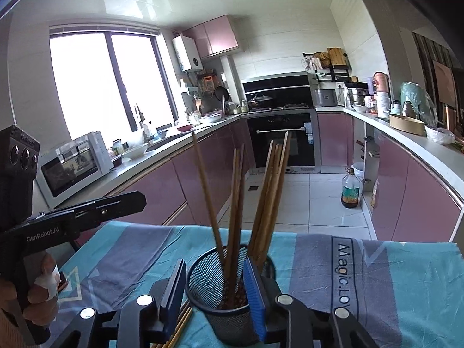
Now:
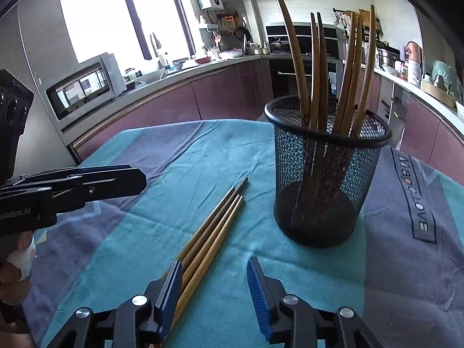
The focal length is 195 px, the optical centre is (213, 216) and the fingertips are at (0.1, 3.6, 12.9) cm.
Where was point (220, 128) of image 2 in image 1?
[184, 236]
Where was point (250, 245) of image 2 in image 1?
[193, 344]
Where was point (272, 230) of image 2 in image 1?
[208, 335]
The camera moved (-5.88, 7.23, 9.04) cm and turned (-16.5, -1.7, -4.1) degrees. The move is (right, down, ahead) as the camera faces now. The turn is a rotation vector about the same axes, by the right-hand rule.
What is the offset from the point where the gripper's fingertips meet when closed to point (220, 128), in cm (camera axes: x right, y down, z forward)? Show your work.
Same point in image 1: (184, 236)
Lens distortion: too large to triangulate
Depth by eye ≈ 30.8 cm
Right of the camera ≈ 1.1 cm
Down from the camera ≈ -15.0 cm
From the fingertips = (right, down, depth) − fingertips = (1.1, -15.0, 30.8) − (0.1, 3.6, 12.9) = (1.0, -18.6, 17.9) cm
Between the fingers? no
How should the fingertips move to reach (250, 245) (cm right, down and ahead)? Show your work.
Same point in image 1: (193, 344)
Lens distortion: too large to triangulate
Depth by eye ≈ 15.8 cm
Right of the camera = (x − centre x) × depth ÷ focal length = (250 − 213) × 15.8 ÷ 195 = 3.0 cm
Down from the camera = (y − centre y) × depth ÷ focal length = (245 − 216) × 15.8 ÷ 195 = 2.3 cm
From the fingertips = (right, down, depth) − fingertips = (3.0, 2.3, 15.8) − (0.1, 3.6, 12.9) = (2.9, -1.3, 2.9) cm
Between the fingers? no
